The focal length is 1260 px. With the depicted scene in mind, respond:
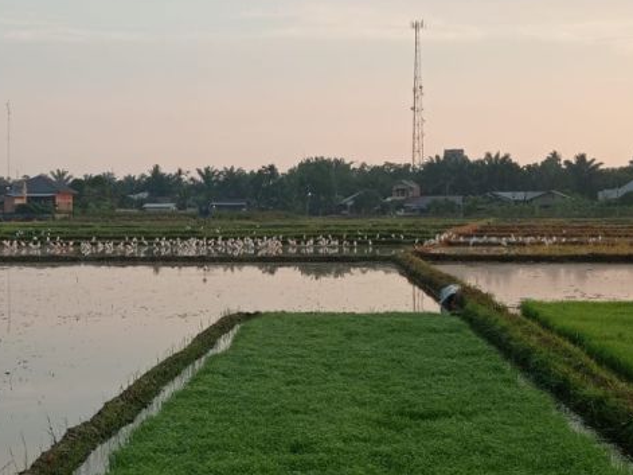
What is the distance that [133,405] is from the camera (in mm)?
13436

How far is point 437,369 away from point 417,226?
4532 centimetres

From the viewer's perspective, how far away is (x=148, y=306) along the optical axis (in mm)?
25185

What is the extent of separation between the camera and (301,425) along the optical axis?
11.9 m

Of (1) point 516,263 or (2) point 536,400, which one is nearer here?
(2) point 536,400

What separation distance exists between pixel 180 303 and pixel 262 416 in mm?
13690

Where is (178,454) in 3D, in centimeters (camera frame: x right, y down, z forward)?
(-117, 182, 1077)

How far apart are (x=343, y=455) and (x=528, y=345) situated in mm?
6676

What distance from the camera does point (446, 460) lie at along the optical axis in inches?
413

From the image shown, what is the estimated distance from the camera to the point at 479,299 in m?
22.9

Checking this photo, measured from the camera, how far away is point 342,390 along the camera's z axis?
14.0 m

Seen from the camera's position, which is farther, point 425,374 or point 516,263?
point 516,263

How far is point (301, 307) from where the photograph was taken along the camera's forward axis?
1002 inches

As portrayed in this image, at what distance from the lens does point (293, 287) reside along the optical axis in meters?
30.7

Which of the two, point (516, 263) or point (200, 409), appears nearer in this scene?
point (200, 409)

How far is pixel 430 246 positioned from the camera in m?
42.2

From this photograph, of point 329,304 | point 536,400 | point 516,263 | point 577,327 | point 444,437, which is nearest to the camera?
point 444,437

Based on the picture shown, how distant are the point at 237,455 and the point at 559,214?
70.9 metres

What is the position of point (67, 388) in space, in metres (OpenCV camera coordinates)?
(-2.92, 1.76, 14.95)

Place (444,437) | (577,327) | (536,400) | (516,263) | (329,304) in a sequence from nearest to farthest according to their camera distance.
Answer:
(444,437), (536,400), (577,327), (329,304), (516,263)

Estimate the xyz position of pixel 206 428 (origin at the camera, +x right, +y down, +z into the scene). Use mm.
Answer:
(-1019, 1755, 11775)

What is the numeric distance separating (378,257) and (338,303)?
14.0 meters

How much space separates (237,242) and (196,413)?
34035mm
